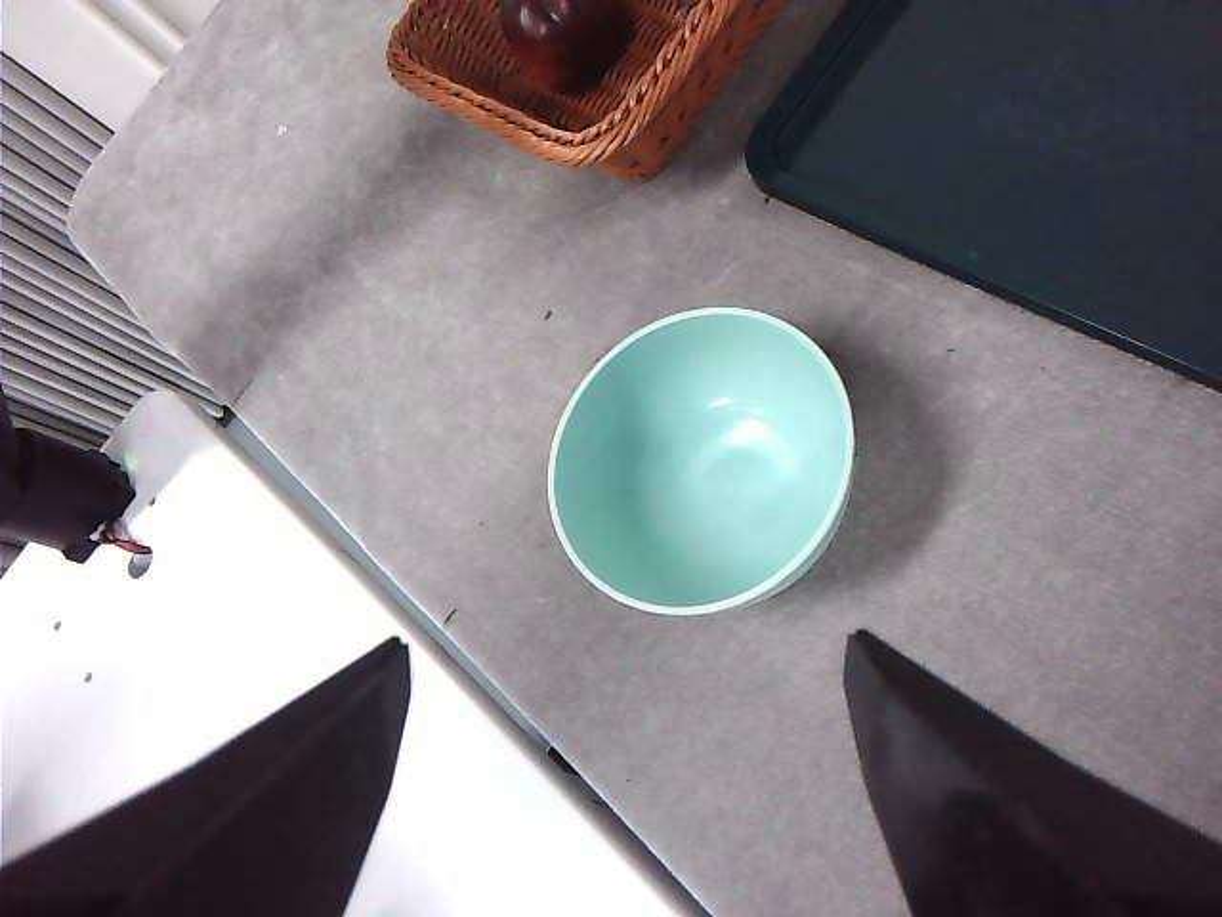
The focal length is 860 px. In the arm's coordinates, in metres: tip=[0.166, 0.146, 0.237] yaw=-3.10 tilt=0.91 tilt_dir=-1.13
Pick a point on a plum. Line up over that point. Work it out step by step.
Plum: pixel (556, 29)
Where the gripper would land: (907, 787)
Gap right in the picture: about -0.115 m
Gap up in the picture: about 0.358 m
Picture right, in the arm's axes = (cos(yaw), sin(yaw)) = (cos(-3.10), sin(-3.10)) = (-0.999, -0.042)
Picture up, in the arm's axes = (-sin(yaw), cos(yaw)) = (0.042, -0.999)
Move = gap right * picture right + gap up * picture up = -0.115 * (-0.999, -0.042) + 0.358 * (0.042, -0.999) = (0.130, -0.353) m
Goal = tip + move = (0.166, 0.146) + (0.130, -0.353) = (0.296, -0.207) m
Length of the move = sqrt(0.130^2 + (-0.353)^2) = 0.376 m
Lined up before moving (within 0.02 m)? 0.376 >= 0.02, so no
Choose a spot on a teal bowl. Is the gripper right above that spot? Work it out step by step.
Teal bowl: pixel (703, 459)
Where the gripper would land: (907, 787)
Gap right in the picture: about -0.066 m
Gap up in the picture: about 0.132 m
Picture right, in the arm's axes = (cos(yaw), sin(yaw)) = (cos(-3.10), sin(-3.10)) = (-0.999, -0.042)
Picture up, in the arm's axes = (-sin(yaw), cos(yaw)) = (0.042, -0.999)
Move = gap right * picture right + gap up * picture up = -0.066 * (-0.999, -0.042) + 0.132 * (0.042, -0.999) = (0.071, -0.129) m
Goal = tip + move = (0.166, 0.146) + (0.071, -0.129) = (0.237, 0.017) m
Length of the move = sqrt(0.071^2 + (-0.129)^2) = 0.147 m
Lined up (within 0.02 m)? 0.147 >= 0.02, so no
